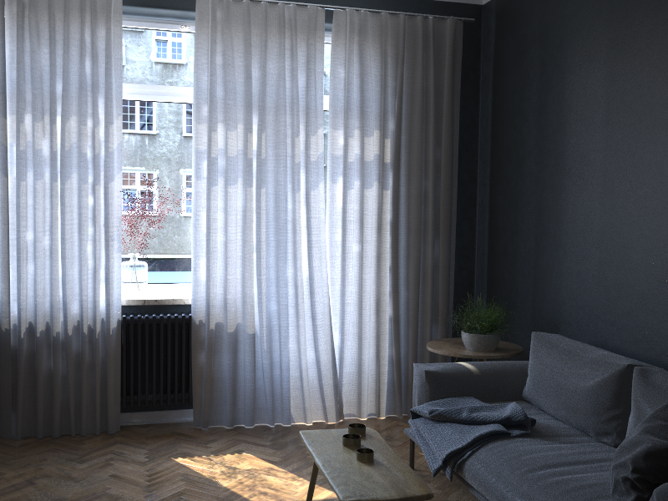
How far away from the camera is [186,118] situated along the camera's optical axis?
5119 millimetres

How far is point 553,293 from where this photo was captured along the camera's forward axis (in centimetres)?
440

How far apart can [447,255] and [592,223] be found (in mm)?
1339

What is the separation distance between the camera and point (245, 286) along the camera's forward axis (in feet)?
15.9

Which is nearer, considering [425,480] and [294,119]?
[425,480]

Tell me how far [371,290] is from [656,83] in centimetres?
232

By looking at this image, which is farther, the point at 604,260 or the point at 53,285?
the point at 53,285

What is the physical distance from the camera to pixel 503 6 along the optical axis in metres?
5.05

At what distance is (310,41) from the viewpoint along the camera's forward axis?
485 centimetres

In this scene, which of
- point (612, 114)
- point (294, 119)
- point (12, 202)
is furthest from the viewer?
point (294, 119)

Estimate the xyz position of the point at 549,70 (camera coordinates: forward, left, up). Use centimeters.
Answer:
(444, -131, 109)

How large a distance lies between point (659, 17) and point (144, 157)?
3285 millimetres

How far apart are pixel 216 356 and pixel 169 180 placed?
1254mm

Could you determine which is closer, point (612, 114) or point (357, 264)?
point (612, 114)

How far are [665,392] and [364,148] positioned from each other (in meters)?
2.65

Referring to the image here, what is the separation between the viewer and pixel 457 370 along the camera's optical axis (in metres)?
4.04

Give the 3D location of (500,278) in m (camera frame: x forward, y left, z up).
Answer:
(5.07, -1.15, -0.19)

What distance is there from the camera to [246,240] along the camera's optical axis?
4834mm

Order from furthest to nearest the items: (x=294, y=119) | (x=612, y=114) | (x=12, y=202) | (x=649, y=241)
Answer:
1. (x=294, y=119)
2. (x=12, y=202)
3. (x=612, y=114)
4. (x=649, y=241)

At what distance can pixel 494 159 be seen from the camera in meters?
5.16

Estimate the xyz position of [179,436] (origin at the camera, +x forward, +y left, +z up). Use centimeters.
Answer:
(469, 97, -117)

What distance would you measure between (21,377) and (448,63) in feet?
11.3

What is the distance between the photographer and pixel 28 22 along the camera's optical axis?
449cm
